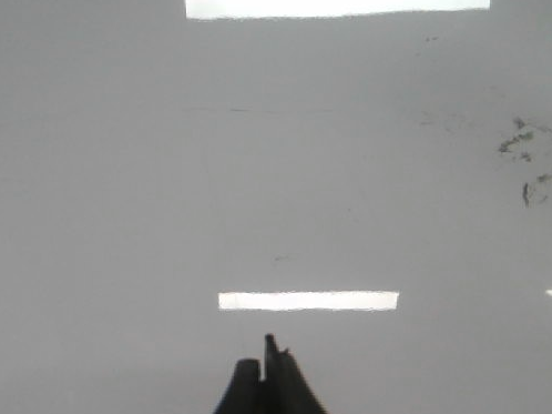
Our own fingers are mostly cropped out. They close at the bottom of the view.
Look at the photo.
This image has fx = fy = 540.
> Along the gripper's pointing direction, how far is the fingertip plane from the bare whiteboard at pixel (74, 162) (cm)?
24.6 cm
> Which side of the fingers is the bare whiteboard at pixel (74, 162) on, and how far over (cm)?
12.1 cm to the left
